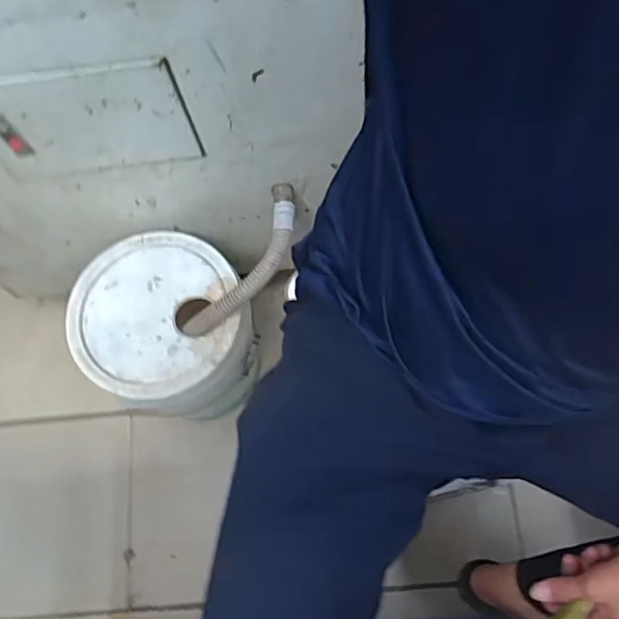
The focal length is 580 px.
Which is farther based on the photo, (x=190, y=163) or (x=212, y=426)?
(x=212, y=426)

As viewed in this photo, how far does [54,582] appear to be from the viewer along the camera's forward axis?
1.17m

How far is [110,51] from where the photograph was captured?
2.297 feet

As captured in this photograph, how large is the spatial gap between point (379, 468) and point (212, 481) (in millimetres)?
813

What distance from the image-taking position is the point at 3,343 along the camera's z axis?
132.4 cm

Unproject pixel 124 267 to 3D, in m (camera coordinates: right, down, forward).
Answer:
(-0.324, -0.072, 1.029)

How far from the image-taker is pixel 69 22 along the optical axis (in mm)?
662

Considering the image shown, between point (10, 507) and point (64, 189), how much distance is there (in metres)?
0.72

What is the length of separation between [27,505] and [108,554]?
20.6 centimetres

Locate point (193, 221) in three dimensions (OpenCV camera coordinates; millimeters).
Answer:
(-204, -155, 1040)

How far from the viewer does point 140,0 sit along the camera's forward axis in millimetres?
640

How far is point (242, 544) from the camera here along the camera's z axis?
19.88 inches

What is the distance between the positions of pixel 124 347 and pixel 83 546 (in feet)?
1.65

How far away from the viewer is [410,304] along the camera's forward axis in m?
0.42

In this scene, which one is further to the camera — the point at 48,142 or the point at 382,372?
the point at 48,142

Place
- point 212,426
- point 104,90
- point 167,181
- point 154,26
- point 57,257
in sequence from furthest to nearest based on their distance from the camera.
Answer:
point 212,426 → point 57,257 → point 167,181 → point 104,90 → point 154,26

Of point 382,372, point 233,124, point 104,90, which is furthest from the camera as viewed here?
point 233,124

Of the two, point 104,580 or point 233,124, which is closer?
point 233,124

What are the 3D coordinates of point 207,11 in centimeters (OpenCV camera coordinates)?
(-11.3, -32.7, 66.0)

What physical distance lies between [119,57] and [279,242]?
1.161 feet

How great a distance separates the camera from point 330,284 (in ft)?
1.70

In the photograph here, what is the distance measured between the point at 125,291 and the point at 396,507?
2.156 ft

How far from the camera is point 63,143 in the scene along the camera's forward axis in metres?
0.83
